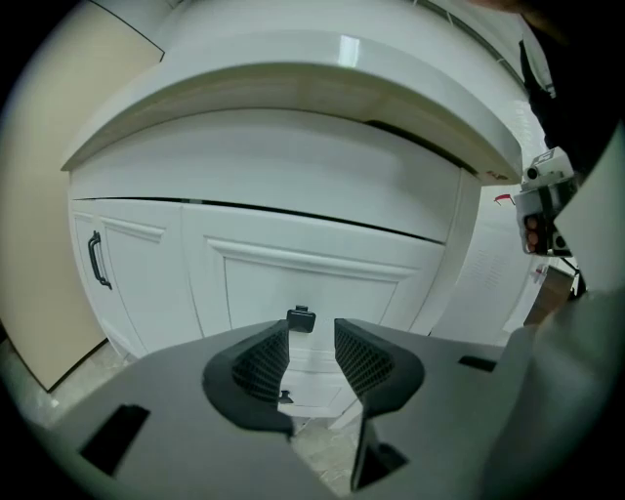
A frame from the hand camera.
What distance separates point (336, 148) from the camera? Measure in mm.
114

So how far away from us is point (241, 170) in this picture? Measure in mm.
118

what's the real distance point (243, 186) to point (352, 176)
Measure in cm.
10

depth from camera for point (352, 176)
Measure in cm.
12

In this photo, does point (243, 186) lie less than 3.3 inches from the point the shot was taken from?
no

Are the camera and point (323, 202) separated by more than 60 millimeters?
yes

